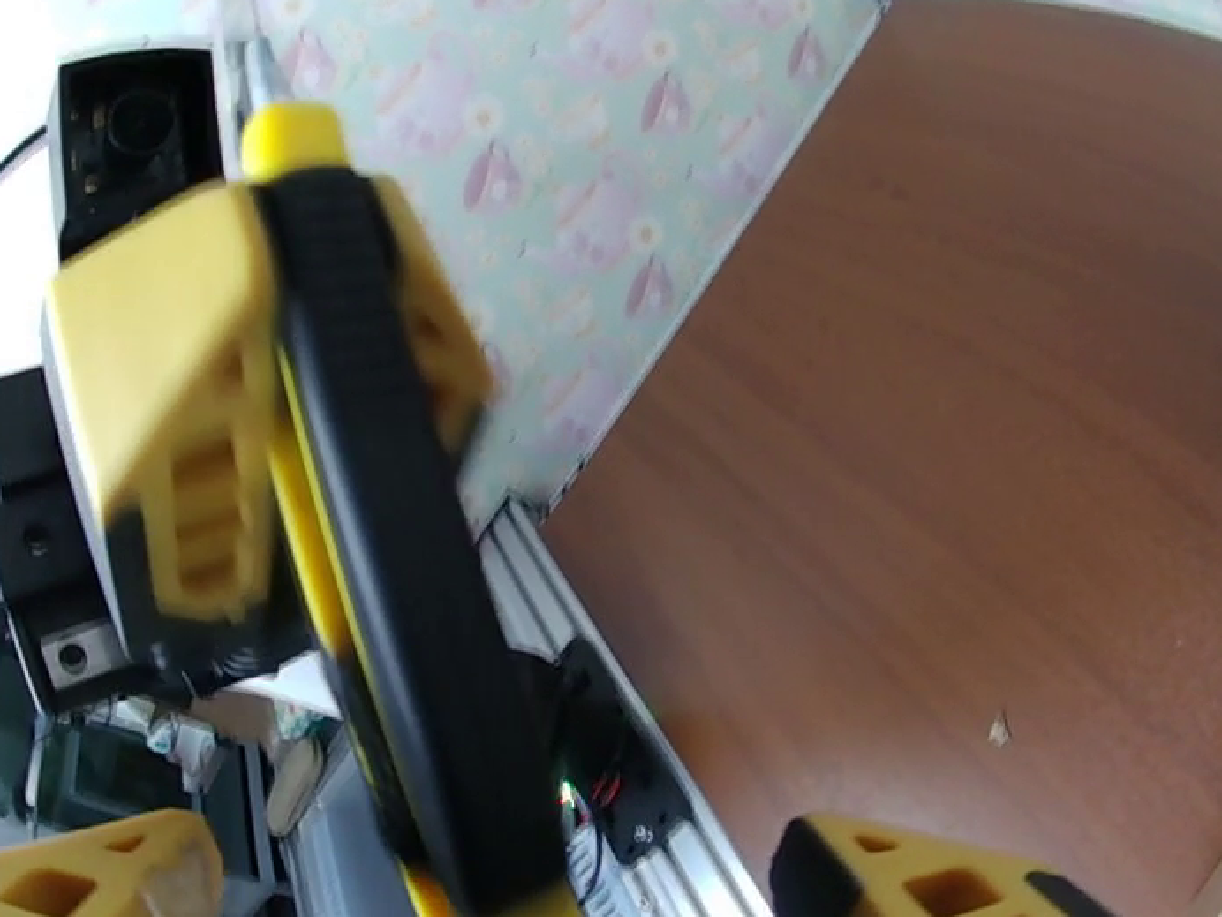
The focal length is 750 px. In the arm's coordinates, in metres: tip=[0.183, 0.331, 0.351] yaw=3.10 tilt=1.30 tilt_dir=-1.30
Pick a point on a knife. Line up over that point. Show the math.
Knife: pixel (359, 506)
Spot straight below the gripper: (526, 847)
Offset right in the picture ≈ 0.020 m (as if seen from straight overhead; perspective puts the point's pixel left of the landing spot)
Offset up in the picture ≈ 0.027 m
Picture right, in the arm's axes = (cos(yaw), sin(yaw)) = (cos(3.10), sin(3.10)) = (-0.999, 0.042)
Picture up, in the arm's axes = (-sin(yaw), cos(yaw)) = (-0.042, -0.999)
Move = offset right × picture right + offset up × picture up = 0.020 × (-0.999, 0.042) + 0.027 × (-0.042, -0.999) = (-0.021, -0.026) m
New position = tip + move = (0.183, 0.331) + (-0.021, -0.026) = (0.162, 0.305) m
Distance to move = √((-0.021)² + (-0.026)²) = 0.033 m
Already lined up (within 0.02 m)? 0.033 ≥ 0.02, so no
